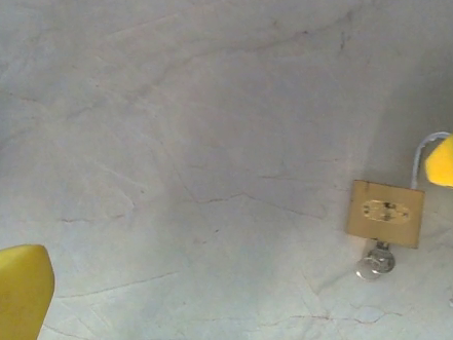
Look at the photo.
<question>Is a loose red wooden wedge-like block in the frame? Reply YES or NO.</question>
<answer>NO.</answer>
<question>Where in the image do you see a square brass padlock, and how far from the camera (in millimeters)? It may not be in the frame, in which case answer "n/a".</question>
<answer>(385,213), 280 mm</answer>
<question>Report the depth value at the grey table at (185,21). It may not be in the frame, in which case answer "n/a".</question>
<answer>341 mm.</answer>
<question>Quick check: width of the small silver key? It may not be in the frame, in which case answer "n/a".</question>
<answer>18 mm.</answer>
